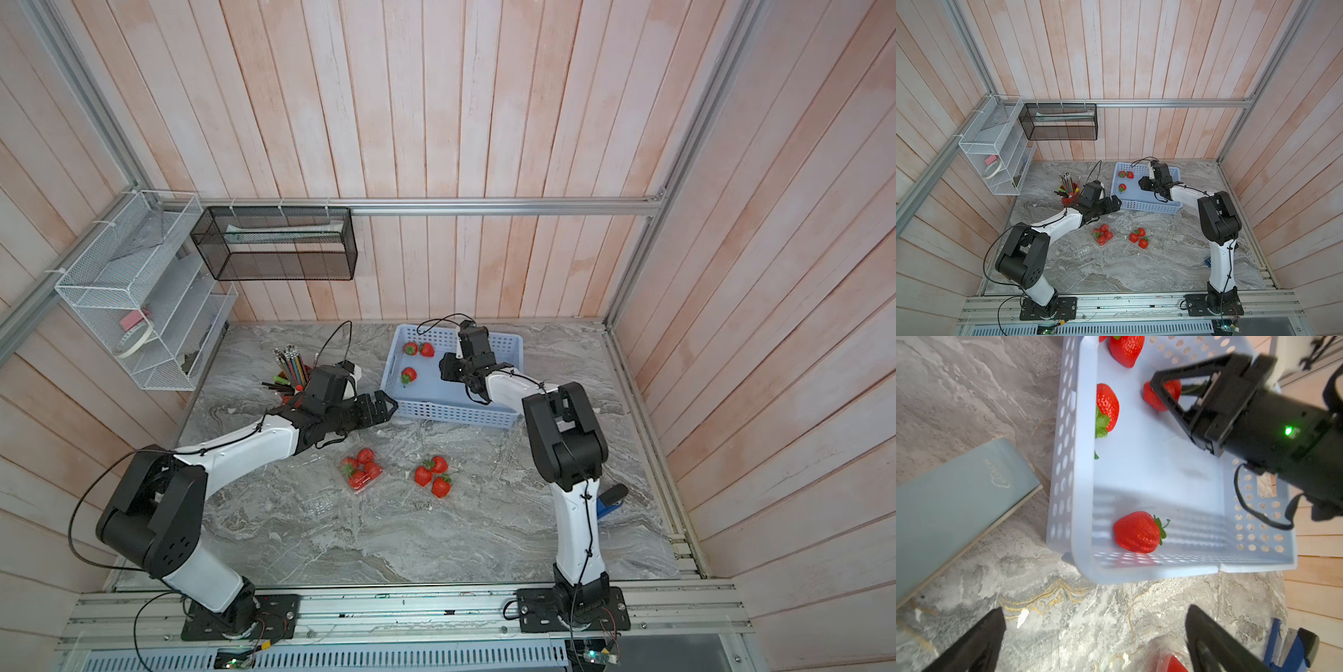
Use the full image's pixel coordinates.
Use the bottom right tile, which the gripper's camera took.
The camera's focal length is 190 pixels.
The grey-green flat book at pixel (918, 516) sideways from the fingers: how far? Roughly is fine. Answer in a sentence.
Laterally, the grey-green flat book at pixel (918, 516) lies away from the gripper tips by 7 centimeters to the left.
